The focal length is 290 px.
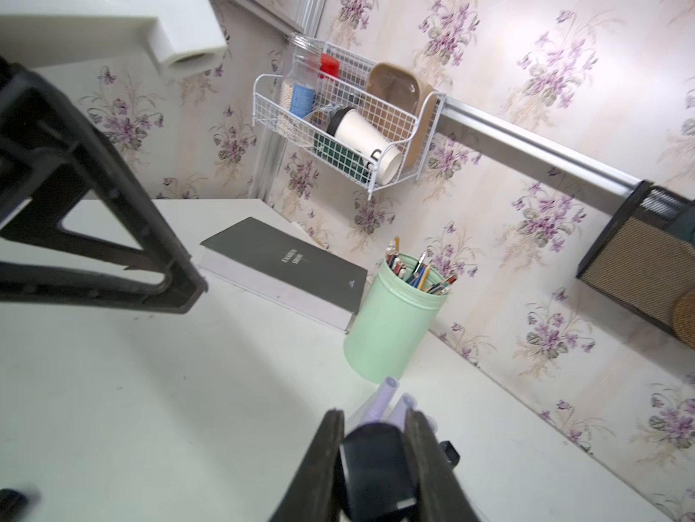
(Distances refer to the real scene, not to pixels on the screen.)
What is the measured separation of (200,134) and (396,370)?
0.625 m

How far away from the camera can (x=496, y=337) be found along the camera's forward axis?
1.906 feet

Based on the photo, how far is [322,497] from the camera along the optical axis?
62mm

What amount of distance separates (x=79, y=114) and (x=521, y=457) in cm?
56.2

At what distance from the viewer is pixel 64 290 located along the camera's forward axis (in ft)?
0.334

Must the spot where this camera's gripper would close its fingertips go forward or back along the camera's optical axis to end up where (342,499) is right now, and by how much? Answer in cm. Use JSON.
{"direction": "back", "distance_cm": 2.8}

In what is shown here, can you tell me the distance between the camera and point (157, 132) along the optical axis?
61.2cm

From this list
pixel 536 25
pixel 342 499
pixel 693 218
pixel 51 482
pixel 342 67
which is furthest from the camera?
pixel 342 67

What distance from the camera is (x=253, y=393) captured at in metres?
0.348

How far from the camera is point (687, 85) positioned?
0.390 m

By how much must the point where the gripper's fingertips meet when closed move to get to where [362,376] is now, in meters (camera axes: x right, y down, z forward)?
(0.015, 0.108, 0.335)

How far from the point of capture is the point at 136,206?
103mm

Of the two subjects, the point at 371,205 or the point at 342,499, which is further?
the point at 371,205

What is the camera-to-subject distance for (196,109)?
64.3 centimetres

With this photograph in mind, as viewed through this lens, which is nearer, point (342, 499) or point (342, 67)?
point (342, 499)

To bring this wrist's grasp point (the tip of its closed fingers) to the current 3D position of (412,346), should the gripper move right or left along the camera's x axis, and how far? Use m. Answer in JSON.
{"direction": "right", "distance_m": 0.085}

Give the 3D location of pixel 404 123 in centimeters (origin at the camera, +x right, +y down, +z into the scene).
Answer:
(10.1, -22.3, 50.2)

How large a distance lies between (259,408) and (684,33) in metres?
0.748

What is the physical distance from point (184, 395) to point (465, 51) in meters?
0.681

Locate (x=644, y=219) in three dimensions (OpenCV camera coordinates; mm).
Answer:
(419, -54, 379)

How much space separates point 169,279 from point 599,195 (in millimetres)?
621

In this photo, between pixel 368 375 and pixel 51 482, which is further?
pixel 368 375

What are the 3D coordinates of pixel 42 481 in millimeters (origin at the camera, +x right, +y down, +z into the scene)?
(-221, 150, 233)

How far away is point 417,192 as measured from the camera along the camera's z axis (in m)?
0.637

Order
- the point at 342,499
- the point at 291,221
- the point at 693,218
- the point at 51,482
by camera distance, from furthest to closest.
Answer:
1. the point at 291,221
2. the point at 693,218
3. the point at 51,482
4. the point at 342,499

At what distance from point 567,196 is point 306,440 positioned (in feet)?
1.806

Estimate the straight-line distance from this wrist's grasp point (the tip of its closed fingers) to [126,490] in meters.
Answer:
0.260
